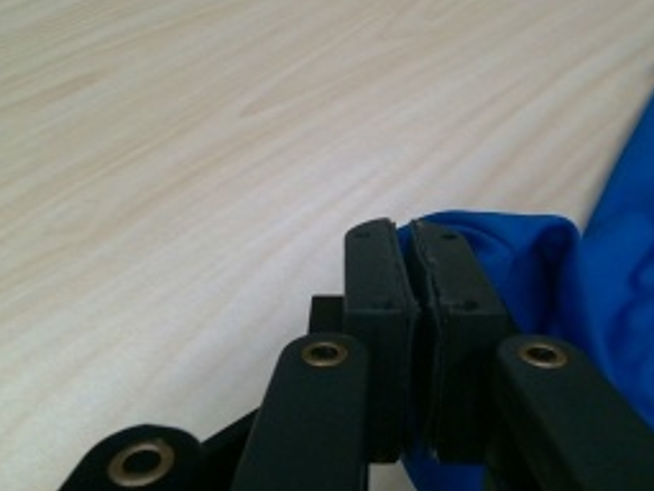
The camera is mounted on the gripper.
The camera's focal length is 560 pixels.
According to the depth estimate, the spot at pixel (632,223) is 19.6 centimeters from the camera.
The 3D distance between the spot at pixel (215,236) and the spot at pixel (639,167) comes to 16.4 centimeters.
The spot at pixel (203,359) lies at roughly 18.0 centimeters from the camera.
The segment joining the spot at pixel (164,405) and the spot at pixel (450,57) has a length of 18.2 centimeters.
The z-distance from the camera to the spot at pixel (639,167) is 21.0 centimeters.
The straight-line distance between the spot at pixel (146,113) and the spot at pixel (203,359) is 10.8 centimeters.
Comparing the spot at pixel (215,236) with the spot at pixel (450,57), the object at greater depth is the spot at pixel (450,57).
